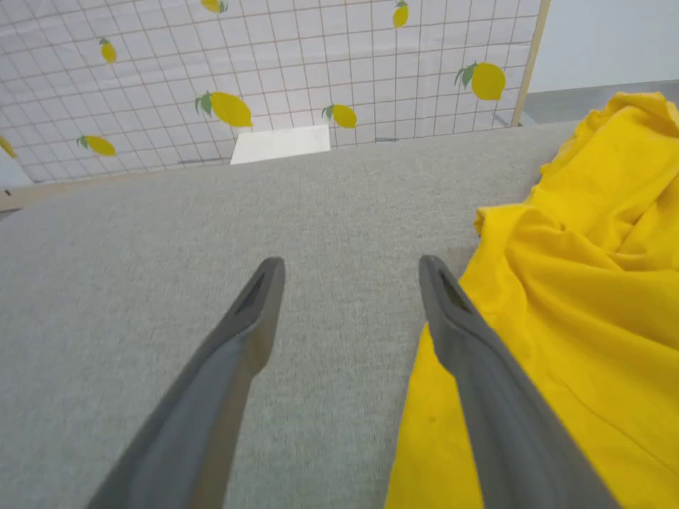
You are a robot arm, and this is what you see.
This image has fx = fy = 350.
Which is the more distant of the surface at (295, 223) and the surface at (286, 141)?
Answer:
The surface at (286, 141).
How far back from the lens is the lemon-printed grid sheet near (170, 71)? A rough figure will do.
Answer:
~689 mm.
Quick check: how far is the surface at (342, 162) from the lemon-printed grid sheet near (170, 71)? A rough figure will do.
Answer:
~588 mm.
How much distance separates the camera from the surface at (340, 324)? A rough figure will do.
Answer:
~192 mm.
In this picture, how far from the camera is the surface at (97, 58)? A rough figure will do.
Answer:
~656 mm.
Which is farther out, the surface at (409, 227) or the surface at (540, 97)?
Answer:
The surface at (540, 97).
